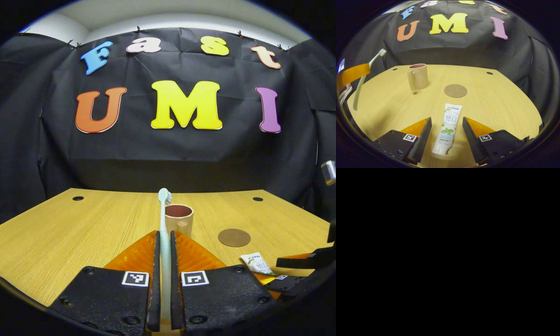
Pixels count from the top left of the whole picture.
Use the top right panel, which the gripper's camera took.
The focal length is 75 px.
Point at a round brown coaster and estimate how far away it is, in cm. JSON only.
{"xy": [455, 91], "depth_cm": 30.3}
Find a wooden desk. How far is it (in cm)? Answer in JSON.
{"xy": [497, 105], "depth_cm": 22.3}
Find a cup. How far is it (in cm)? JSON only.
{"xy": [417, 76], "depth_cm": 27.2}
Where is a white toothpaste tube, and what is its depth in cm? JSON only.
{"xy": [448, 125], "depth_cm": 14.8}
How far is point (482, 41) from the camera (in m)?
0.459
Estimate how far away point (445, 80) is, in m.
0.385
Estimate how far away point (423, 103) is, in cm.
23.5
